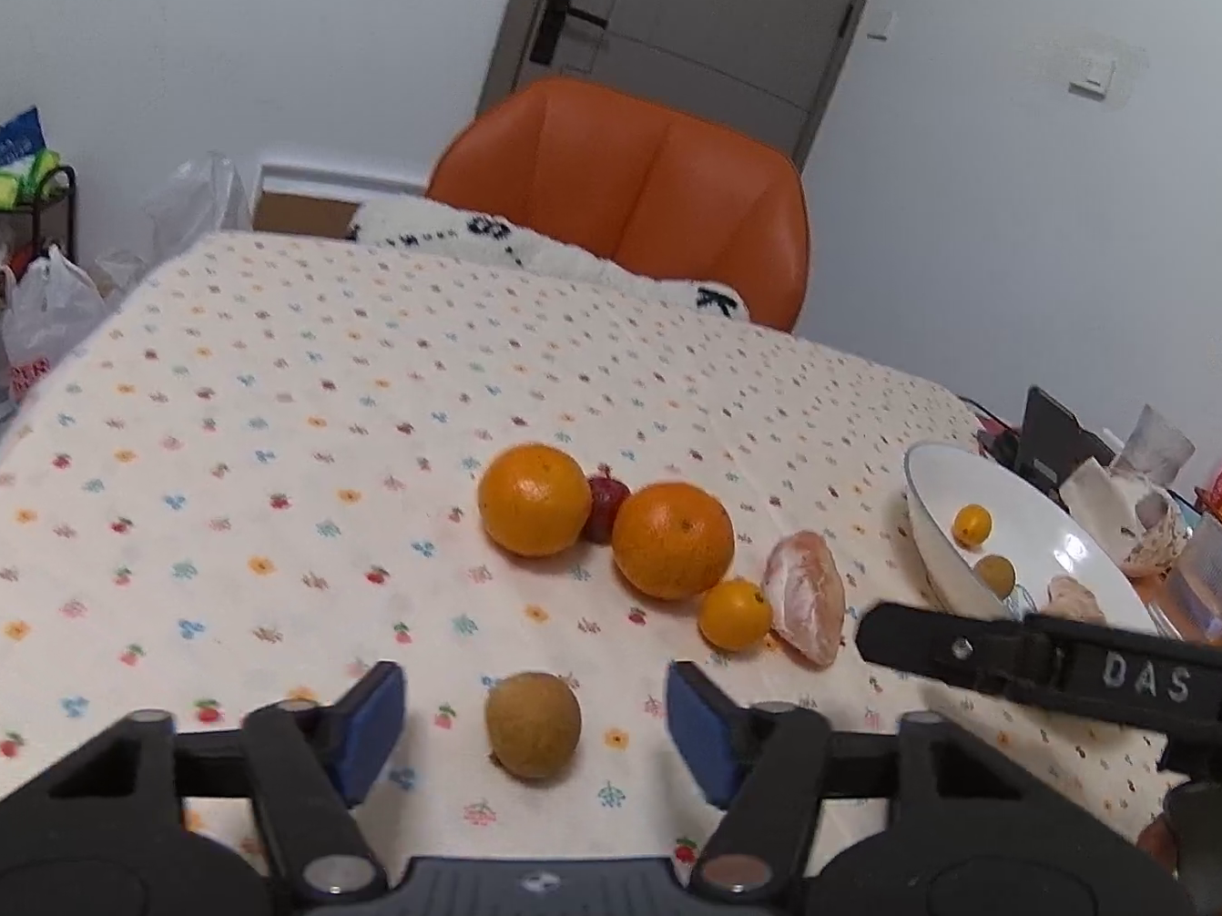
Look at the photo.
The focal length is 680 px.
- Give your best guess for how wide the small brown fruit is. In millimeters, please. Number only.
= 24
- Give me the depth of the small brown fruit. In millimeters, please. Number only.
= 160
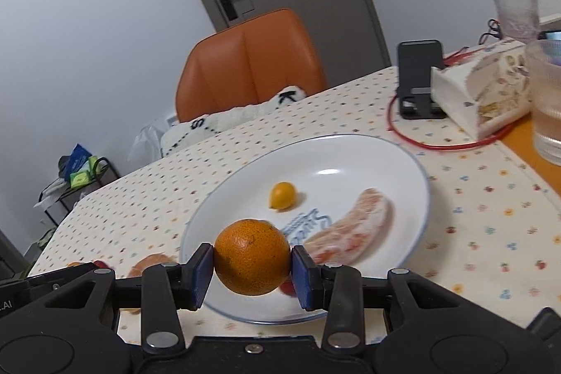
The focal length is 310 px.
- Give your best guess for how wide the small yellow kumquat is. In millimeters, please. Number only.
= 27
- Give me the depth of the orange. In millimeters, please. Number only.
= 127
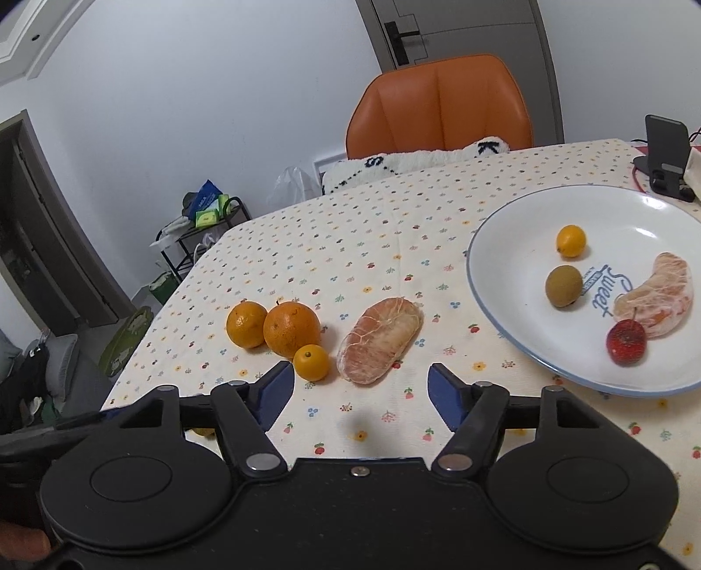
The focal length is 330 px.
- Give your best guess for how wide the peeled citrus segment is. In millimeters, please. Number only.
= 37
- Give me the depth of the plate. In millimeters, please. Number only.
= 237
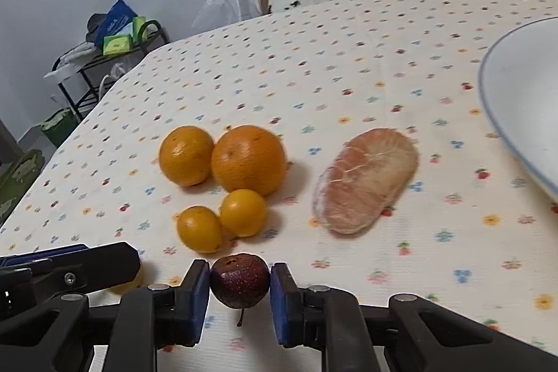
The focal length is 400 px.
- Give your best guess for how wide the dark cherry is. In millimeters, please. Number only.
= 21
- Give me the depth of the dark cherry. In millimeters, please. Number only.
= 131
